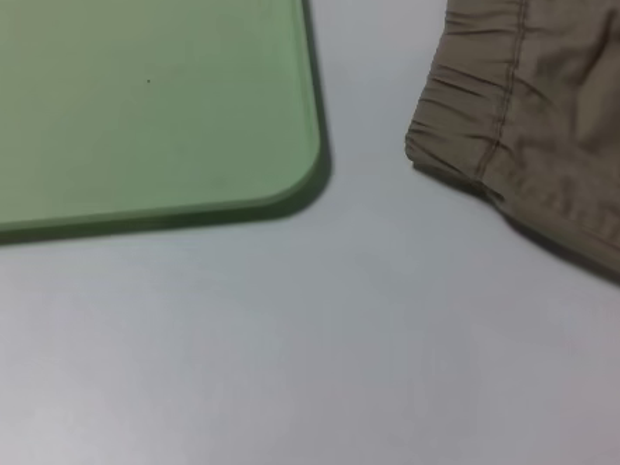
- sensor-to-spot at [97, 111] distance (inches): 16.9
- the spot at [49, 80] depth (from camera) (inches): 17.3
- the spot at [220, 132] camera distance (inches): 16.6
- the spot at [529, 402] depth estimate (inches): 14.0
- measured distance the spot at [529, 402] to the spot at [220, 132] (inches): 7.5
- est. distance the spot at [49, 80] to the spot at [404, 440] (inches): 10.0
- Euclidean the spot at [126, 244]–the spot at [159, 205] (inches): 0.9
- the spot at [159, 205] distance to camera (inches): 15.8
